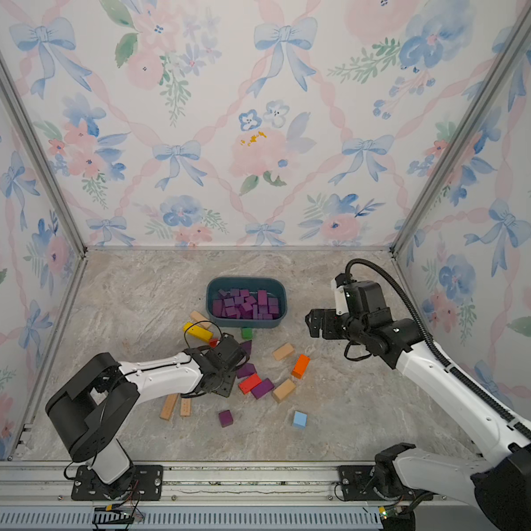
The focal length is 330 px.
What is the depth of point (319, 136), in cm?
94.9
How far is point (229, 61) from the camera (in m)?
0.806
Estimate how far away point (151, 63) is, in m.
0.803
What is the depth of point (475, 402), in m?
0.455
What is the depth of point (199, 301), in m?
1.084
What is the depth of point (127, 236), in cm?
122.5
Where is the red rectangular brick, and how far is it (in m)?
(245, 386), 0.903 m
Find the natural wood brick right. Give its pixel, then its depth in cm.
(287, 350), 96.5 cm
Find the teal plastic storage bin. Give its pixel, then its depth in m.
(245, 302), 1.041 m
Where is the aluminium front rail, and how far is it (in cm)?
(198, 495), 74.5 cm
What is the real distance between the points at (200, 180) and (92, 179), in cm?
34.1
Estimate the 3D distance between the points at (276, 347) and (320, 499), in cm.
38.0
